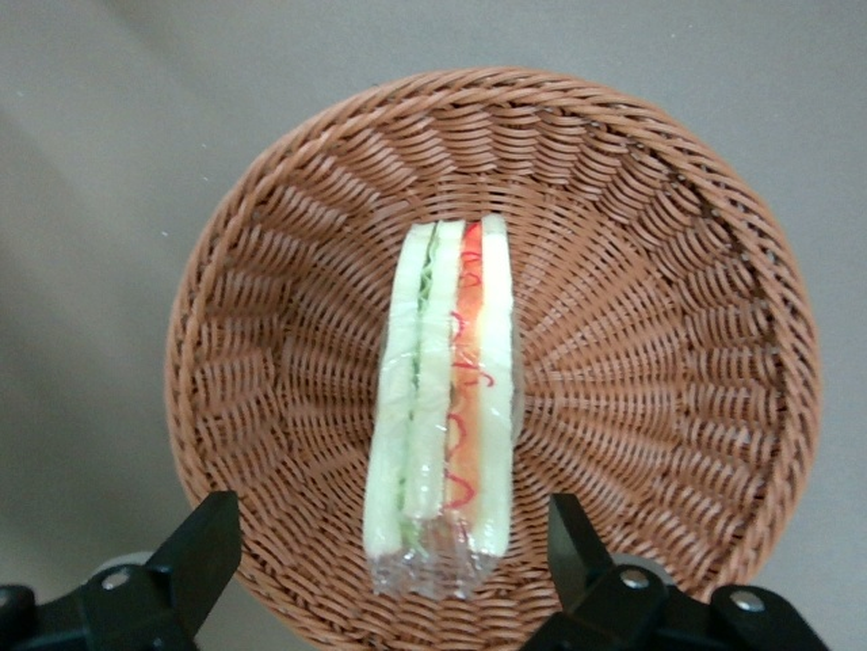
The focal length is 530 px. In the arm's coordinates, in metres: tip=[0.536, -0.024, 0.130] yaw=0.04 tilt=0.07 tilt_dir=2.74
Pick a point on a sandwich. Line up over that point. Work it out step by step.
Sandwich: at (447, 407)
Going straight down, the gripper lands at: (401, 488)
Gap right in the image ≈ 0.015 m
Gap up in the image ≈ 0.022 m
Image right, in the arm's axes = (cos(yaw), sin(yaw)) = (cos(0.04), sin(0.04)) = (0.999, 0.040)
Image up, in the arm's axes = (-sin(yaw), cos(yaw)) = (-0.040, 0.999)
Move = gap right * image right + gap up * image up = 0.015 * (0.999, 0.040) + 0.022 * (-0.040, 0.999) = (0.014, 0.023) m
New position = tip + move = (0.536, -0.024) + (0.014, 0.023) = (0.550, -0.001) m
Distance to move = sqrt(0.014^2 + 0.023^2) = 0.027 m
Lined up before moving (within 0.02 m)? 0.027 >= 0.02, so no
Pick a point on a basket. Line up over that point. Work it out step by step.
Basket: at (271, 271)
Going straight down, the gripper lands at: (401, 488)
Gap right in the image ≈ -0.076 m
Gap up in the image ≈ 0.069 m
Image right, in the arm's axes = (cos(yaw), sin(yaw)) = (cos(0.04), sin(0.04)) = (0.999, 0.040)
Image up, in the arm's axes = (-sin(yaw), cos(yaw)) = (-0.040, 0.999)
Move = gap right * image right + gap up * image up = -0.076 * (0.999, 0.040) + 0.069 * (-0.040, 0.999) = (-0.079, 0.066) m
New position = tip + move = (0.536, -0.024) + (-0.079, 0.066) = (0.457, 0.042) m
Distance to move = sqrt((-0.079)^2 + 0.066^2) = 0.103 m
Lined up before moving (within 0.02 m)? 0.103 >= 0.02, so no
